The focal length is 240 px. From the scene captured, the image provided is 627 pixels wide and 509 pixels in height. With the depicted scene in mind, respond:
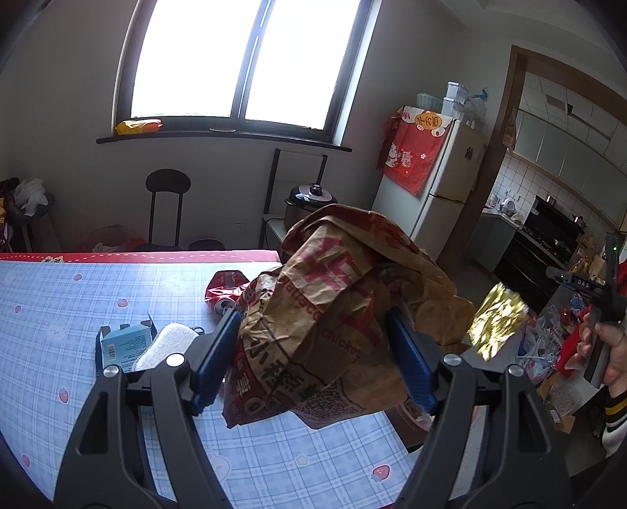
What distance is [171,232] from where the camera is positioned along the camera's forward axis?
1.26 metres

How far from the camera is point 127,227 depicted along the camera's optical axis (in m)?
1.08

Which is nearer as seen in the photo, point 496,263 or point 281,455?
point 281,455

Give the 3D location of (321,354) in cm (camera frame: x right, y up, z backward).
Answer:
(0.3, -4.0, -8.8)

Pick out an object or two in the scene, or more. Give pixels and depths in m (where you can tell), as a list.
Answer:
- table (78, 297)
- small blue carton (125, 345): 0.287 m
- crushed red can (225, 292): 0.458 m
- crumpled brown paper bag (333, 325): 0.092 m

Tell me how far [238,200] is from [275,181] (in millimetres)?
252

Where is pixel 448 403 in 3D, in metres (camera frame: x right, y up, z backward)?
(0.038, -0.043, -0.050)

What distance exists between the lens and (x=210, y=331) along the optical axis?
40.1 cm

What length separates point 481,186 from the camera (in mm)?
1463

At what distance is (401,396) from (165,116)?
145.4 centimetres

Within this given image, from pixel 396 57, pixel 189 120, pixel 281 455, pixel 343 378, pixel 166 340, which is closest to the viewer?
pixel 343 378

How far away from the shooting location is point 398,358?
87 mm

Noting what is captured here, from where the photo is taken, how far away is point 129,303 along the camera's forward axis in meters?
0.38

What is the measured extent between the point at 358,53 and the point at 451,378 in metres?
1.82

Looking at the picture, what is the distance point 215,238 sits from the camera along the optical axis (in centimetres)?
145.7

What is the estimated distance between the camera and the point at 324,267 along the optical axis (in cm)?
10.1

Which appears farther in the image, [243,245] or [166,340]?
[243,245]

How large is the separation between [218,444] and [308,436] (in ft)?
0.43
